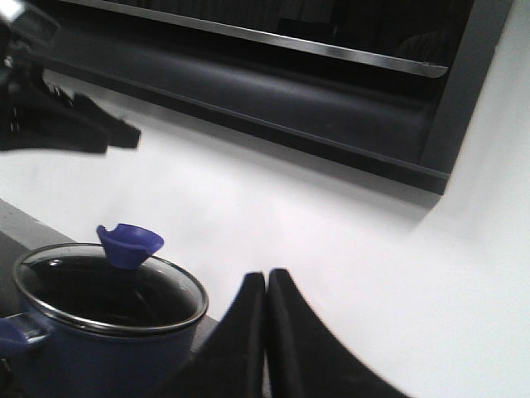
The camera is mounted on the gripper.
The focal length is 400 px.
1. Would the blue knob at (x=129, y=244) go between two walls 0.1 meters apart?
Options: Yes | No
Yes
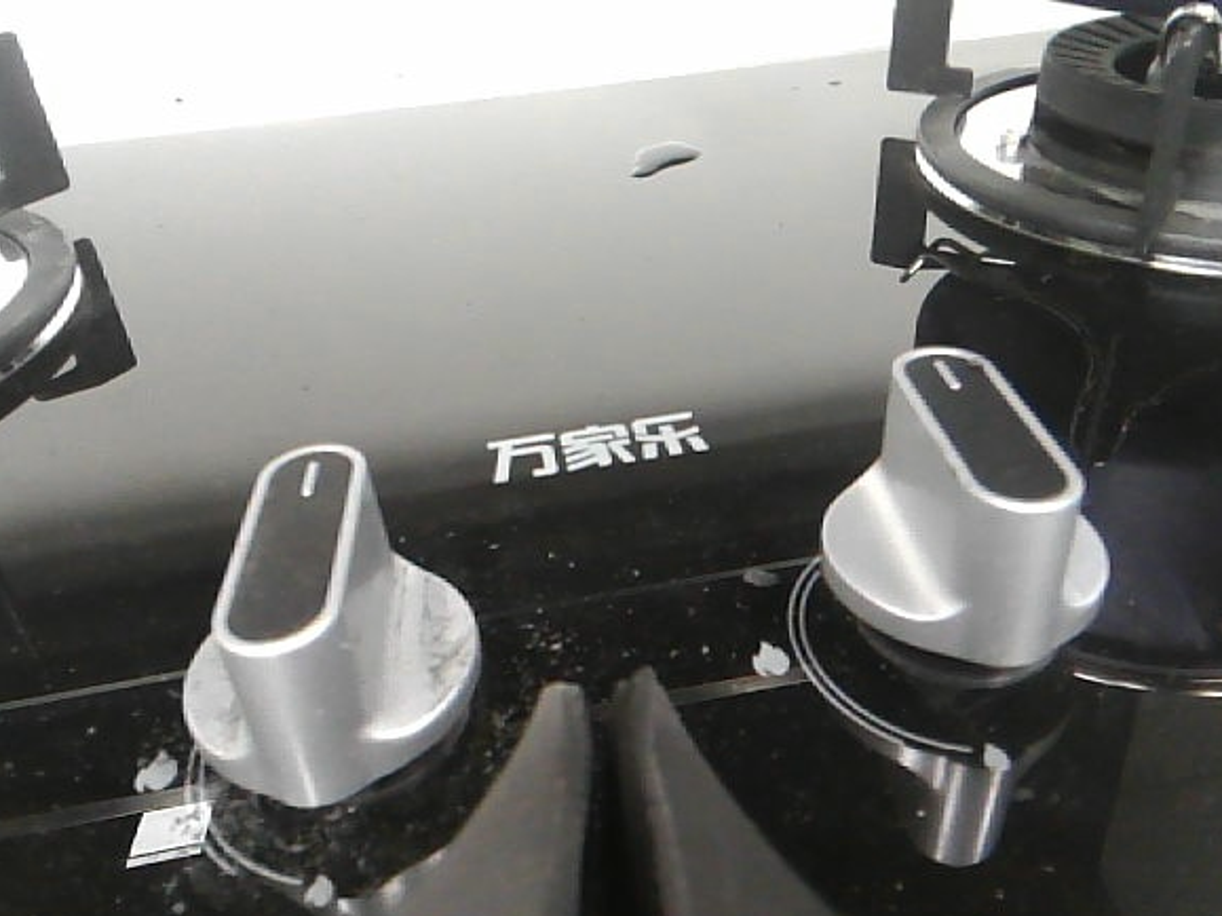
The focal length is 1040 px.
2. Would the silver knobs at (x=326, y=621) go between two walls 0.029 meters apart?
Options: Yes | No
No
